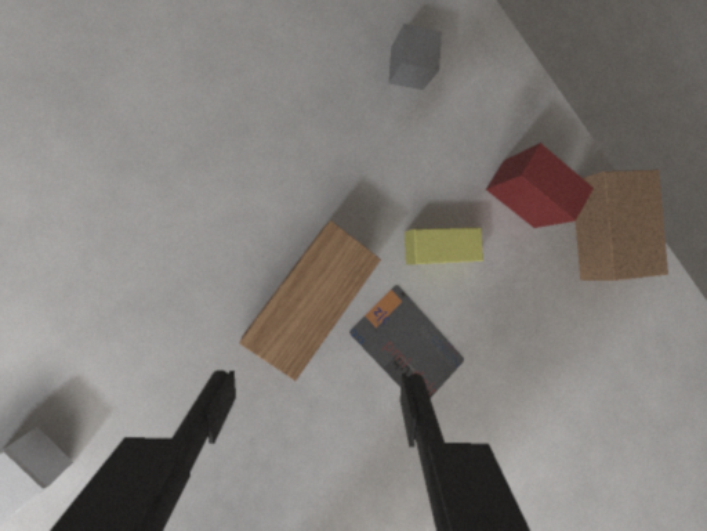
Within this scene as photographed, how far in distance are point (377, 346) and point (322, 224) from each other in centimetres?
10.3

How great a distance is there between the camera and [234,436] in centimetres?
26.6

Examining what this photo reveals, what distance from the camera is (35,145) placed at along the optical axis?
0.799ft

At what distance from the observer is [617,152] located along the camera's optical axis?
119.0 cm

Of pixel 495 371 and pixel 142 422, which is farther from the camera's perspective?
pixel 495 371

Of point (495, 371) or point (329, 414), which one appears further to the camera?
point (495, 371)

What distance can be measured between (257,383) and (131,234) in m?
0.14

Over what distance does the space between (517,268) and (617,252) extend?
77mm

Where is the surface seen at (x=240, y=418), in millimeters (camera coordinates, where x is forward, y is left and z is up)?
(268, 80, -109)

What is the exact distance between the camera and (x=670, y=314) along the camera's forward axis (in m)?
0.36

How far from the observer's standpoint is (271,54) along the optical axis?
0.914 ft

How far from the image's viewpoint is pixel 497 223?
1.041ft

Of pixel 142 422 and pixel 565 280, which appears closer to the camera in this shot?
pixel 142 422

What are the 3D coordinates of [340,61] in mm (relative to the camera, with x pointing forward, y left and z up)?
(290, 10, 157)

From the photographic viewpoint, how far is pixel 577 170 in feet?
1.10

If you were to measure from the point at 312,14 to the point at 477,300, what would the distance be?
0.26 m

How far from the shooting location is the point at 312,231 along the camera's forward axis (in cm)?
28.2
